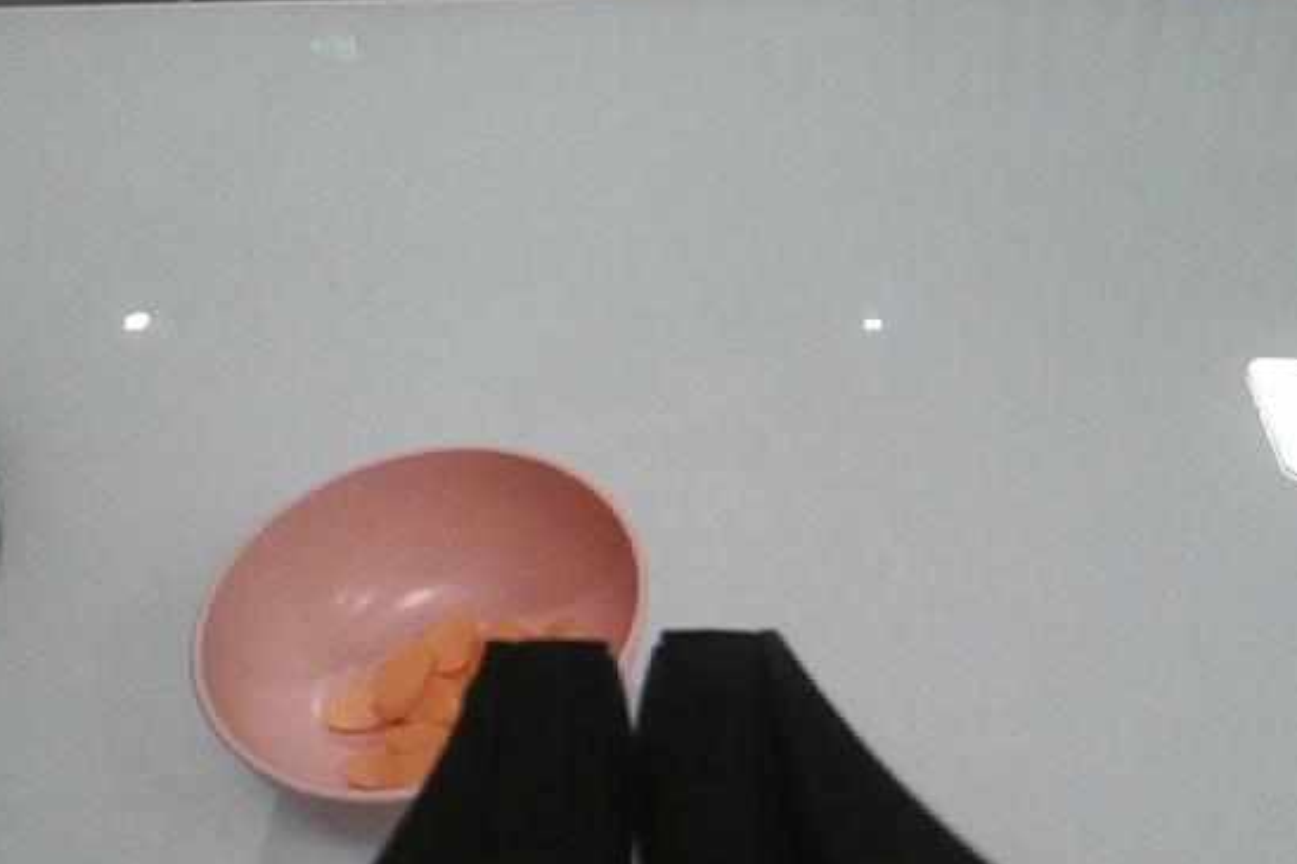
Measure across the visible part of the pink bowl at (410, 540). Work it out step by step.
Physical size ~ 13.3 cm
Edge pixels: (214, 726), (609, 500)
Size in the image = sqrt((609 - 214)**2 + (726 - 500)**2) = 455 px
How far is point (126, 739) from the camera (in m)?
0.389
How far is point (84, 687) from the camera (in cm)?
40.7
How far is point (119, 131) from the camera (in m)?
0.751
